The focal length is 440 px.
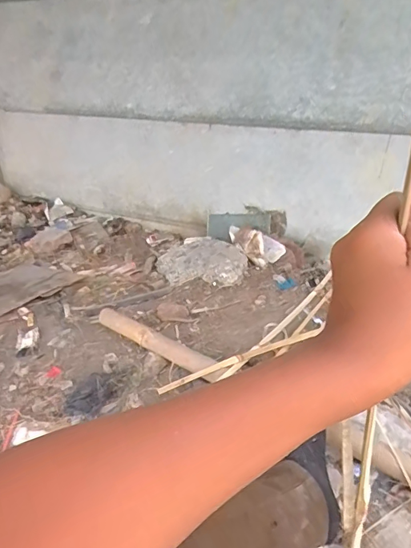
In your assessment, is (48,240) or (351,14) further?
(48,240)

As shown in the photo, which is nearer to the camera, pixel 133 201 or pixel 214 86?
pixel 214 86

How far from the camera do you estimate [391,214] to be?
27.2cm

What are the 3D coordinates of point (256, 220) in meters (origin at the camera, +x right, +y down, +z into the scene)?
(0.174, -0.184, 1.516)

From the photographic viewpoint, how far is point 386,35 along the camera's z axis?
105.8 centimetres

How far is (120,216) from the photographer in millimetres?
1795

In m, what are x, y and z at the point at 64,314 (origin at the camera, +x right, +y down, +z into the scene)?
(-0.396, 0.115, 1.241)

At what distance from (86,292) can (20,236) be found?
57.3cm

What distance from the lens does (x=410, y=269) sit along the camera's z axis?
0.798 feet

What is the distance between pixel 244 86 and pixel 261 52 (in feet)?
0.34

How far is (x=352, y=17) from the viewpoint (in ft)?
3.55

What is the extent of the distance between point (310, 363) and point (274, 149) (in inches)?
47.83

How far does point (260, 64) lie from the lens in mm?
1252

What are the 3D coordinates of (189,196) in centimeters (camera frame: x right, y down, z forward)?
(-5.7, -28.2, 160.1)

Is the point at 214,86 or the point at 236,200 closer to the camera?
the point at 214,86

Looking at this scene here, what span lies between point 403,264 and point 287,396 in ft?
0.32

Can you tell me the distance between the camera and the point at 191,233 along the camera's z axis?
1676mm

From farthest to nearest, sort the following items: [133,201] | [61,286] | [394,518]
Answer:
[133,201] > [61,286] > [394,518]

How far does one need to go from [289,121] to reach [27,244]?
102.1 cm

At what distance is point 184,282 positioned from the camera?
133.6 centimetres

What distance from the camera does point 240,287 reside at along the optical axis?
129.7 cm

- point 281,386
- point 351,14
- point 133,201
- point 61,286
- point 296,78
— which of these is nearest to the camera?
point 281,386

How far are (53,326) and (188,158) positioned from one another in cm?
73.4
